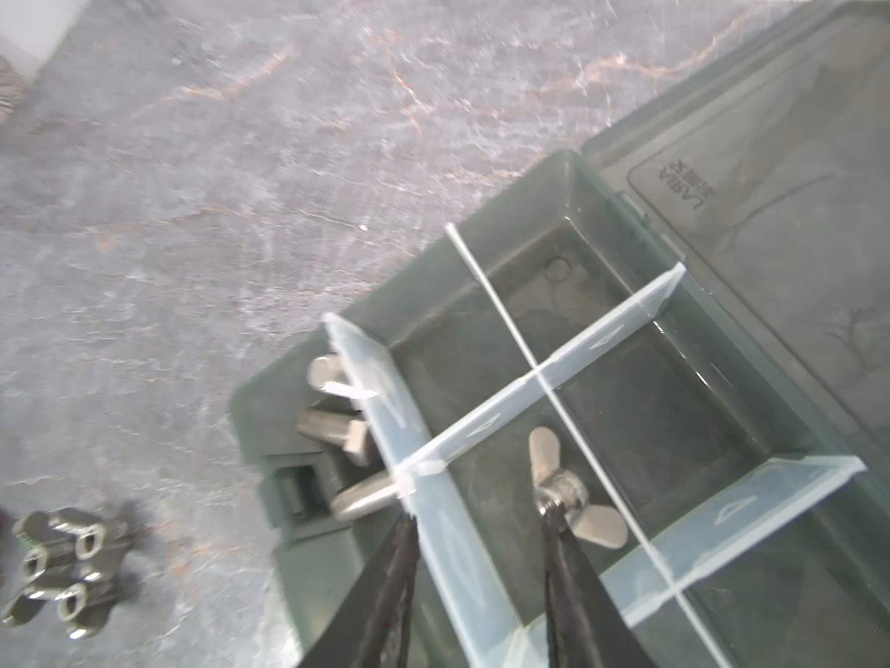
what's the forward distance to the divider near (384, 382) from the fingertips along the approach axis

3.4 inches

Please check if the fingers are aligned to the divider near (384, 382) within 1.2 inches.

nope

